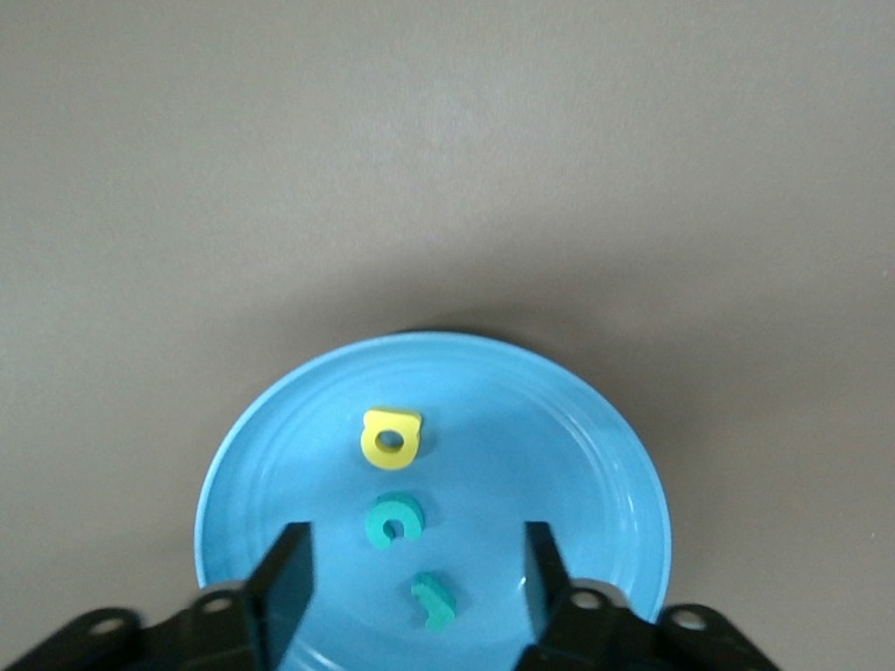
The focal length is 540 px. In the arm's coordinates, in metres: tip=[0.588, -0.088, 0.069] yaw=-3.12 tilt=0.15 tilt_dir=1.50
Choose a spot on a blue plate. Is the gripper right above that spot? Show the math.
Blue plate: pixel (520, 443)
Where the gripper would land: (429, 447)
Gap right in the picture ≈ 0.039 m
Gap up in the picture ≈ 0.001 m
Picture right, in the arm's axes = (cos(yaw), sin(yaw)) = (cos(-3.12), sin(-3.12)) = (-1.000, -0.022)
Picture up, in the arm's axes = (-sin(yaw), cos(yaw)) = (0.022, -1.000)
Move = gap right × picture right + gap up × picture up = 0.039 × (-1.000, -0.022) + 0.001 × (0.022, -1.000) = (-0.039, -0.002) m
Target = tip + move = (0.588, -0.088) + (-0.039, -0.002) = (0.549, -0.090) m
Length of the move = √((-0.039)² + (-0.002)²) = 0.039 m
Lined up (within 0.02 m)? 0.039 ≥ 0.02, so no
